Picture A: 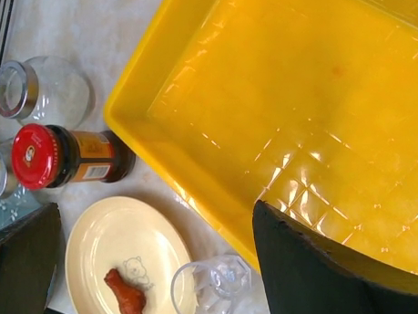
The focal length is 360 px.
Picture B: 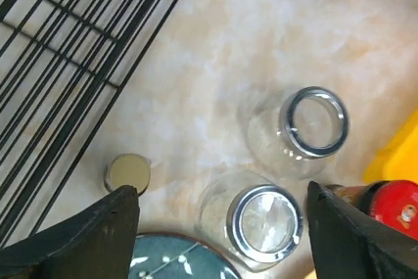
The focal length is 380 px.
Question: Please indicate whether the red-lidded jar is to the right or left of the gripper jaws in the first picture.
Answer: left

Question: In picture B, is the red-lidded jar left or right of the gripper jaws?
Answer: right

